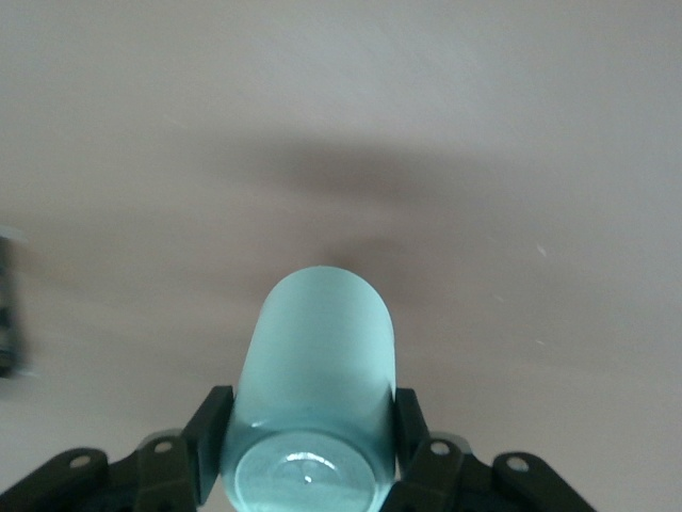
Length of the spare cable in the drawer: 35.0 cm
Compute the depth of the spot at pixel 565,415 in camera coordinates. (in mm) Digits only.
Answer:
359
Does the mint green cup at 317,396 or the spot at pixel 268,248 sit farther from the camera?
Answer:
spot at pixel 268,248
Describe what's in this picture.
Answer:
Two black gripper fingers are holding a translucent mint green cup above a plain pale surface, with a blurry dark object at the left edge.
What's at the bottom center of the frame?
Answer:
A translucent mint green cup
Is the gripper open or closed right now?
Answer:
It's closed around an object, with the fingers held apart by it.
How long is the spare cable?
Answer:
The spare cable is 35.0 cm long.
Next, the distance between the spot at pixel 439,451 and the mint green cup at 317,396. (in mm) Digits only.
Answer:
37
